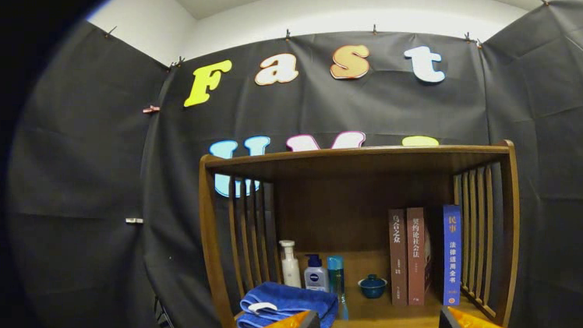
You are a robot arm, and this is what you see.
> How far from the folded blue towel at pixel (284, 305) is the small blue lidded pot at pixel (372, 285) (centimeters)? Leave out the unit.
24
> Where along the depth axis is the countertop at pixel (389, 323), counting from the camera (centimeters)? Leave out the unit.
38
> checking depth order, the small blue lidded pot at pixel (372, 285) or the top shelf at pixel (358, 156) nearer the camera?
top shelf
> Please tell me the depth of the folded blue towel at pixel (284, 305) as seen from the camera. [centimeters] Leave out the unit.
44
